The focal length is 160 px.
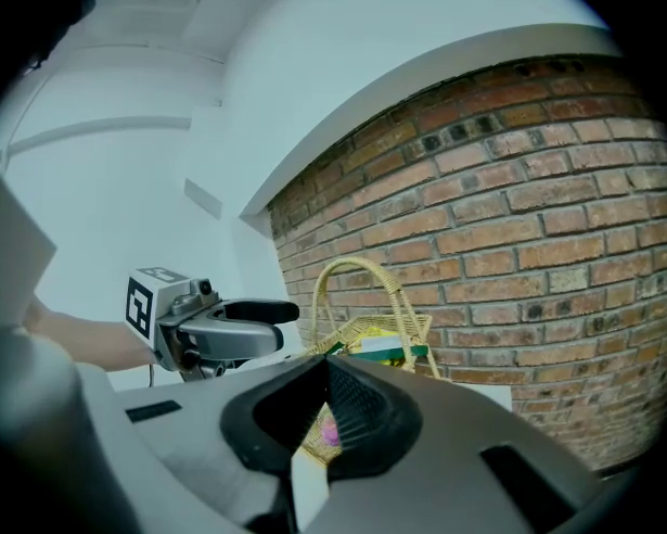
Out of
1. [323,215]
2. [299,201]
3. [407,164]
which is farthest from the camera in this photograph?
[299,201]

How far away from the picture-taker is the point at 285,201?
2.216ft

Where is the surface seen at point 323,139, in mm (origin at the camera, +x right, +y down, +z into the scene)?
(-24, -343, 381)

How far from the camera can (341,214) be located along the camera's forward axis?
0.505 m

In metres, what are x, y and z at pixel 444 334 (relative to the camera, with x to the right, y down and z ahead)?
(0.284, 0.171, 0.357)

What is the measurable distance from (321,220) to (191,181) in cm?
64.0

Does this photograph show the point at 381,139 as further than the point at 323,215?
No

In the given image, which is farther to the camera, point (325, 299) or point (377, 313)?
point (377, 313)

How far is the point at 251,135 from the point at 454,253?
28.50 inches

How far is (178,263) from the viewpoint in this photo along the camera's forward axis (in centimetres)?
52.8

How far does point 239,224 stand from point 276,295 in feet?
1.254

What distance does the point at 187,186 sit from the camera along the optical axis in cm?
57.3

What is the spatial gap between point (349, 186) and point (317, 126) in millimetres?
190

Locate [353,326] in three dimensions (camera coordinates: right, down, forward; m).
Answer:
(0.039, 0.118, 0.316)

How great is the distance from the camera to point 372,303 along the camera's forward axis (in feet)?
1.590

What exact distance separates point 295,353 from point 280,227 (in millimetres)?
573

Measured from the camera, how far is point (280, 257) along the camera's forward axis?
774mm

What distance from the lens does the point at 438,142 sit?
0.958ft

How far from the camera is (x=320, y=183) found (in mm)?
537

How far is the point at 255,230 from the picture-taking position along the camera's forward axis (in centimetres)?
74.0

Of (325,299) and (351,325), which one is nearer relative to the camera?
(325,299)

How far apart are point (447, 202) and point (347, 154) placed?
31.6 cm

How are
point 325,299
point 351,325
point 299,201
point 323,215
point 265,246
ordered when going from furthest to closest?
1. point 265,246
2. point 299,201
3. point 323,215
4. point 351,325
5. point 325,299
